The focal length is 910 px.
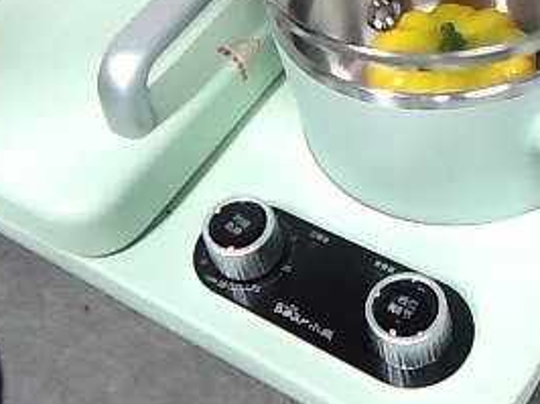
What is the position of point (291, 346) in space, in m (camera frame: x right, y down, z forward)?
(0.009, 0.060, 0.385)

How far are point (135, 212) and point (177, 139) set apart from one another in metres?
0.039

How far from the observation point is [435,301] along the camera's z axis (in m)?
0.363

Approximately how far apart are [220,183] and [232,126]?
1.30 inches

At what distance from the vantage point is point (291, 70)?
1.309ft

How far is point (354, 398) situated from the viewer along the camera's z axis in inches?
14.39

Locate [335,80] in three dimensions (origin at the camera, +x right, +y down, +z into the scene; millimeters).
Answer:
(26, -49, 363)

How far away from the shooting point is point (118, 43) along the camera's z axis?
1.360ft

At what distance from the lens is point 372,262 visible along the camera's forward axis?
1.303 ft

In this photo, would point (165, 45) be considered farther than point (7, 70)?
No

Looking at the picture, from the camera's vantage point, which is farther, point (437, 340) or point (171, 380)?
point (171, 380)

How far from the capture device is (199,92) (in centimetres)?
44.1

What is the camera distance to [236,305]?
0.401m

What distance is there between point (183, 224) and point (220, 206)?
0.032 meters

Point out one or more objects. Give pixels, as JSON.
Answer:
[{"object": "pumpkin", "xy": [447, 41]}]

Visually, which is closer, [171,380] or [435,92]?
[435,92]

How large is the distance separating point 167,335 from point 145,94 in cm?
12.6

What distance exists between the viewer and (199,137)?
44.1 centimetres
